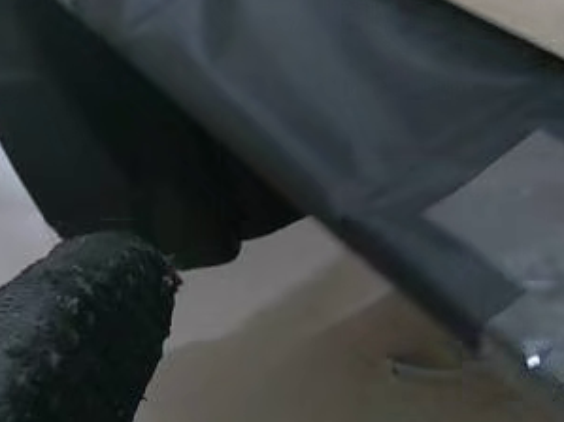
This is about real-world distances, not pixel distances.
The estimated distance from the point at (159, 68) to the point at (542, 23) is 186 mm.
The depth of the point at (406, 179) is 245 mm.
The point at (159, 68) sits 375 mm from the camera.
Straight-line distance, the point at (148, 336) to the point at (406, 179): 165 mm.
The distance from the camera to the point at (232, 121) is 315 mm.
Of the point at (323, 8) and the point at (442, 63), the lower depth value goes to the point at (442, 63).
